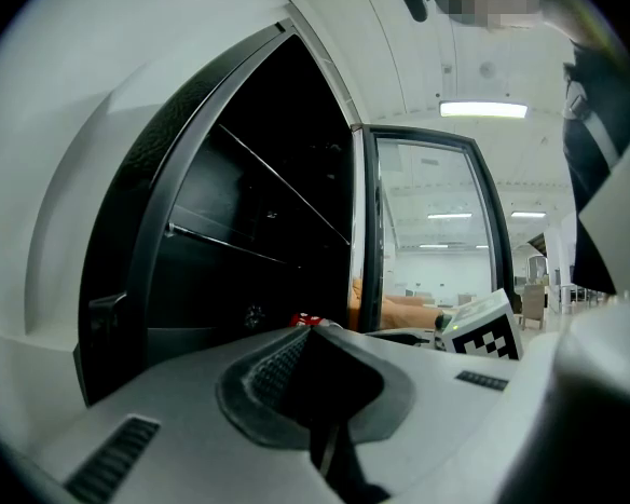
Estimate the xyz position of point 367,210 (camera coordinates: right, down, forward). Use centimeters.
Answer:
(11.9, -9.3, 35.6)

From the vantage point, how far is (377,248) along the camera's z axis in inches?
13.04

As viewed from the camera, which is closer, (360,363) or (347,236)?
(360,363)

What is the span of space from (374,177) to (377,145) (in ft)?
0.431

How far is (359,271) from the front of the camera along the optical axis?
0.355 meters

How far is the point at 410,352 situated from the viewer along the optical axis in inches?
2.54

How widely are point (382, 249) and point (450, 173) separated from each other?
1.116ft

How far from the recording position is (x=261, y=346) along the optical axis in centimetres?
7.7

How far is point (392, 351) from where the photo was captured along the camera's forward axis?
0.224ft

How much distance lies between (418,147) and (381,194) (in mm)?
236

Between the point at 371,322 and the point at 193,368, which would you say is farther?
the point at 371,322

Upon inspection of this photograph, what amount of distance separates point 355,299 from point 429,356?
30.3 centimetres

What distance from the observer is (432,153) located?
389 millimetres

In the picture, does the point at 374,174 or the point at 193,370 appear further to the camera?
the point at 374,174

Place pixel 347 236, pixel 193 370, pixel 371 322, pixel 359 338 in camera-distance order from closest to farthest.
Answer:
1. pixel 193 370
2. pixel 359 338
3. pixel 371 322
4. pixel 347 236

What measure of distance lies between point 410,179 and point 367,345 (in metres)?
0.473

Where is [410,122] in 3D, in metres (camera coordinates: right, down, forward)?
(1.235, -1.634, 1.575)

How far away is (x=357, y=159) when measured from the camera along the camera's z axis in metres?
0.419

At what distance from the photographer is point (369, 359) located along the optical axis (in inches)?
2.48

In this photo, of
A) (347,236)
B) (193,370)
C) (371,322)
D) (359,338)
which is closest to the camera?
(193,370)

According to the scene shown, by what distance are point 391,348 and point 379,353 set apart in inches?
0.39

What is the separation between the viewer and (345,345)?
0.264 feet

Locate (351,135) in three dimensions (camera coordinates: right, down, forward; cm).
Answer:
(11.2, -35.1, 42.3)
